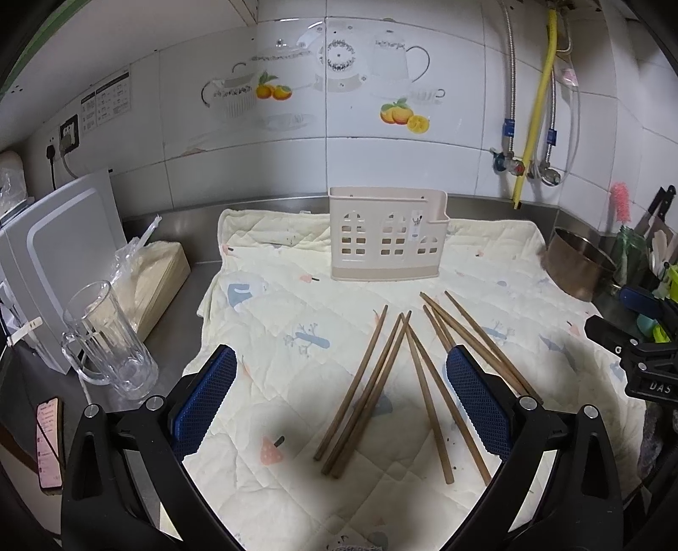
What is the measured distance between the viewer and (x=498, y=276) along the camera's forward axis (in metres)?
0.444

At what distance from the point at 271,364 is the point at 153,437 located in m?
0.250

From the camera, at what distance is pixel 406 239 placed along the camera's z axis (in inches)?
15.56

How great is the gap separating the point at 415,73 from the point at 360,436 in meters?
0.564

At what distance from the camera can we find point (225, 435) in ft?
0.671

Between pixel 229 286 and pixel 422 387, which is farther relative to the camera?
pixel 229 286

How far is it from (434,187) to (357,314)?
1.064 feet

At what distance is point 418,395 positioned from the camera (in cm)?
25.2

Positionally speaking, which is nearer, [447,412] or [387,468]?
[387,468]

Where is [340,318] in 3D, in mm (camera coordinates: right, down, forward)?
(-2, 62, 358)

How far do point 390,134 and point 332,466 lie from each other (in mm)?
510

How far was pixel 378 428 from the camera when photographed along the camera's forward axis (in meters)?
0.221

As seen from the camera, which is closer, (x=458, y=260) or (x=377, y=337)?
(x=377, y=337)

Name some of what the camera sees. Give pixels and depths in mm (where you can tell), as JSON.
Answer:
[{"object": "phone", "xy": [49, 445]}, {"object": "glass mug", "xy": [108, 339]}, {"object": "white board", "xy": [55, 254]}, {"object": "beige perforated utensil holder", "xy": [388, 235], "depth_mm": 390}, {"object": "wrapped box", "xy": [153, 271], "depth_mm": 361}, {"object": "cream quilted mat", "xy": [276, 322], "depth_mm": 346}]

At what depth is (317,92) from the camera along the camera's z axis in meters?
0.380

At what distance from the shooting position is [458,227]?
1.688ft

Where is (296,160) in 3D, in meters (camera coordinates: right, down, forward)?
(-0.084, -0.211, 0.447)

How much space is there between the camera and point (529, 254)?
1.684ft
